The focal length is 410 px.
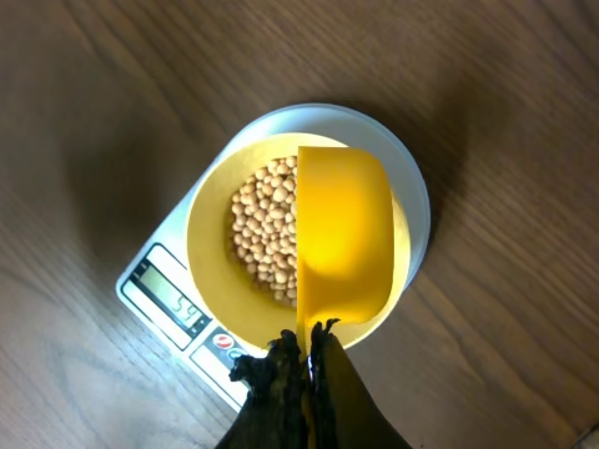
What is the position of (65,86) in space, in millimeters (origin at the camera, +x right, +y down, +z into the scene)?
(-180, -106, 305)

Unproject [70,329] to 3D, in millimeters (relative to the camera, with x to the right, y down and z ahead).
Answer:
(-190, 88, 332)

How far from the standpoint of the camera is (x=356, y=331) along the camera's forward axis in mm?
215

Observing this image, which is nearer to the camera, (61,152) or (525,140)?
(525,140)

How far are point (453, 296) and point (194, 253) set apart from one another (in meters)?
0.182

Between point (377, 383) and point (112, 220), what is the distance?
0.780 feet

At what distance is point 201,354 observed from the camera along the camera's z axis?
0.986 ft

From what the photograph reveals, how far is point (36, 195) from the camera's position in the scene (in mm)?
320

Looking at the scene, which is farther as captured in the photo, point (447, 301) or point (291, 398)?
point (447, 301)

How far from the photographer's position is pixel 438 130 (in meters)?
0.274

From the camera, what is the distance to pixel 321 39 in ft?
0.907

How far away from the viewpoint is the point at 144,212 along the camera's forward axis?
0.309m

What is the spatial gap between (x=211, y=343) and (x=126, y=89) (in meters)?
0.200

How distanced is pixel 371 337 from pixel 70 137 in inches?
10.85

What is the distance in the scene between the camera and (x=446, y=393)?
296mm

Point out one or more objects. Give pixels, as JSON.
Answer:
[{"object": "spoon", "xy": [343, 237]}]

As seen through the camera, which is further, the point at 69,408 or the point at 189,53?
the point at 69,408

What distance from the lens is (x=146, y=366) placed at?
327mm
